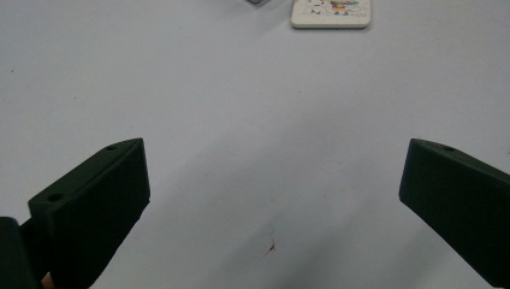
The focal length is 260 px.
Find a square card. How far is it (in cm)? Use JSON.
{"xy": [315, 13], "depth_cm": 19.7}
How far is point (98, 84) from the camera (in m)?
0.21
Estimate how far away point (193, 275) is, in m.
0.13
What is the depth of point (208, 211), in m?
0.15
